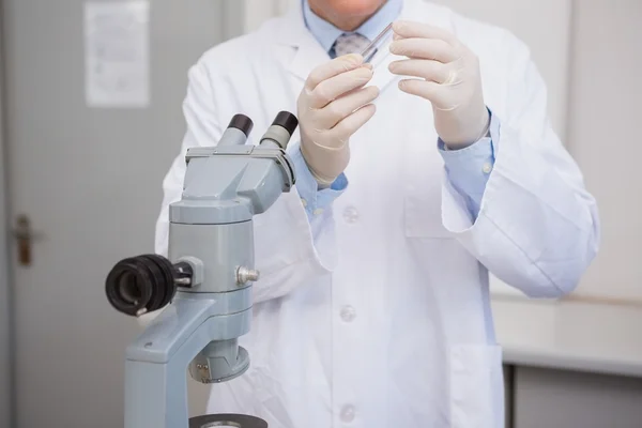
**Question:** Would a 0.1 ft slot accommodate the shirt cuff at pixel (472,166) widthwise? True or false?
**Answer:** False

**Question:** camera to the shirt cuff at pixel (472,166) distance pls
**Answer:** 4.4 ft

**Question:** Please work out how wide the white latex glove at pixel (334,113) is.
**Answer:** 0.3 ft

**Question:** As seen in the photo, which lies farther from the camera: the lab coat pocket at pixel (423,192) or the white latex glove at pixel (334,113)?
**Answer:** The lab coat pocket

